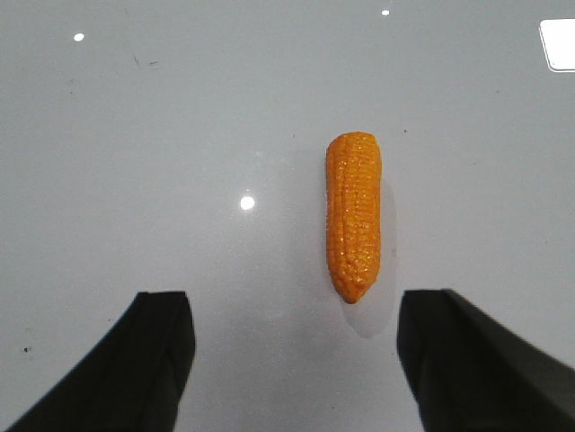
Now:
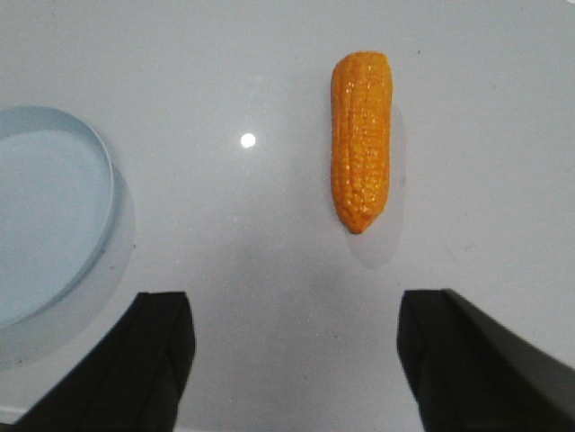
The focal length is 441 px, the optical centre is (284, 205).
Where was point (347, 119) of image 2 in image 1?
[340, 194]
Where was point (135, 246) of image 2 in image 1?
hidden
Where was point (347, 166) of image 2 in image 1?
[341, 238]
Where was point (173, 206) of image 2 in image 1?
[177, 275]
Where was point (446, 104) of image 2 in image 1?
[432, 179]
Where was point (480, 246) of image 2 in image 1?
hidden
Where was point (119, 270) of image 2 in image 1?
hidden
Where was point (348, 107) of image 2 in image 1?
[341, 183]
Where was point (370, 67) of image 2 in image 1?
[360, 147]
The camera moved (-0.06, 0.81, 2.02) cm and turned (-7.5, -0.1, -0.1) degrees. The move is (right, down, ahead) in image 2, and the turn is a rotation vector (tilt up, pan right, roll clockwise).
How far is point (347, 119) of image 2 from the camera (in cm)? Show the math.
Same point in image 1: (340, 194)
Lens distortion: small
Without the rotation = (340, 194) rotated by (7.5, 0.1, 0.1) degrees = (342, 136)
Shift in y = 136 − 119 = 17 px
Pixels from centre = 136 − 205 = -69 px
Depth = (focal length × move down − pixels from centre × move ahead) / shift = (441 × 0.81 − (-69) × 2.02) / 17 = (357.21 − (-139.38)) / 17 = 496.59 / 17 = 29.2 cm
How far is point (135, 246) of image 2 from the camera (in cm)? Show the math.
Same point in image 1: hidden, so can't triangulate
Estimated depth ≈ 32.4 cm
